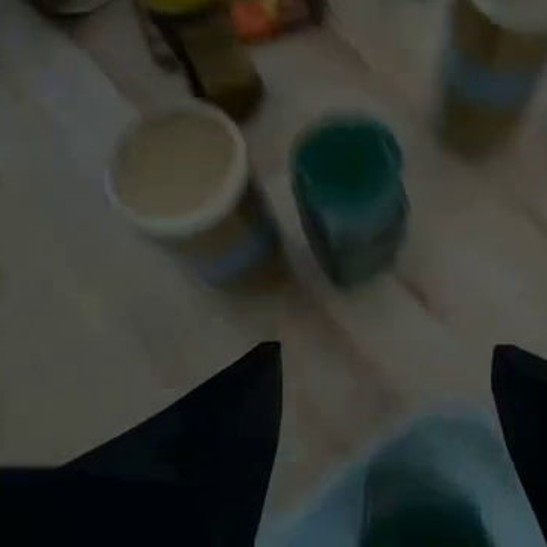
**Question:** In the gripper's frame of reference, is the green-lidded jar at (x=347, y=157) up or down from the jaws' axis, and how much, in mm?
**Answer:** up by 31 millimeters

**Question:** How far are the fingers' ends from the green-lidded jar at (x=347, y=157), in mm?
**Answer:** approx. 107 millimeters

